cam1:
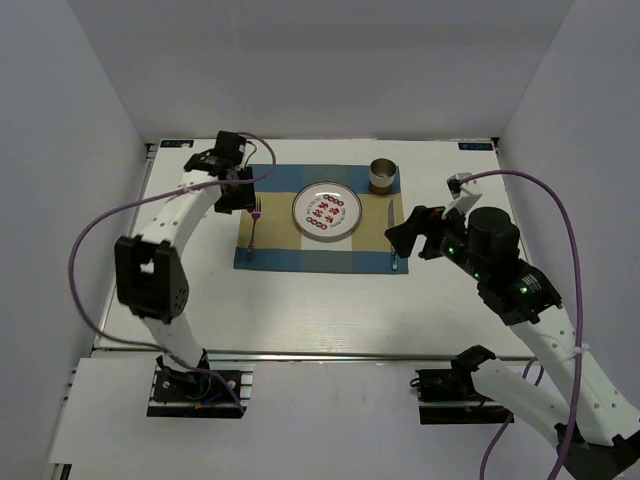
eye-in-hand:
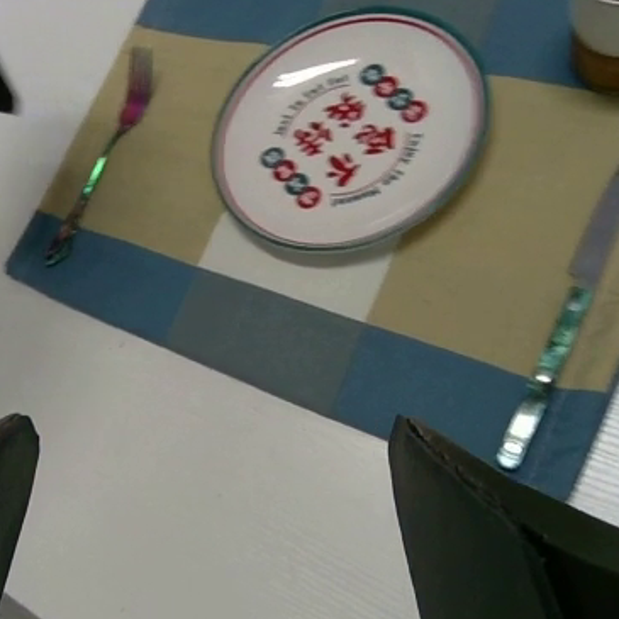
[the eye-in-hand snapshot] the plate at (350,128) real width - 19.7 cm
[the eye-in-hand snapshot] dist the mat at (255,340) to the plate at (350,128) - 17.2 cm
